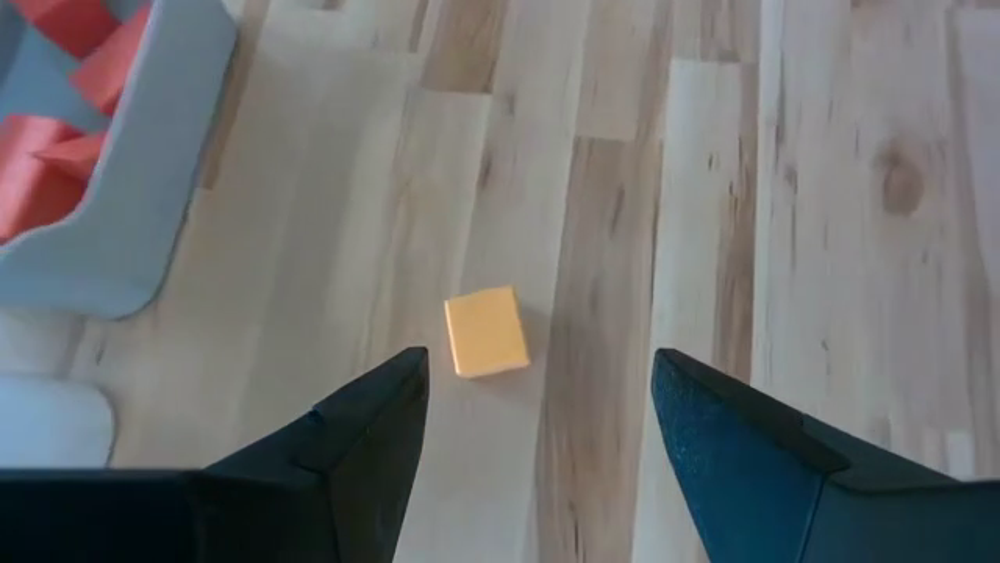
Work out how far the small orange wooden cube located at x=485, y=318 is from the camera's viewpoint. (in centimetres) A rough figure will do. 20 centimetres
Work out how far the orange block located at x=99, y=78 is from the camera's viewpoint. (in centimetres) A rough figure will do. 26 centimetres
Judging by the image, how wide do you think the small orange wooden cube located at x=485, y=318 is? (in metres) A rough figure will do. 0.03 metres
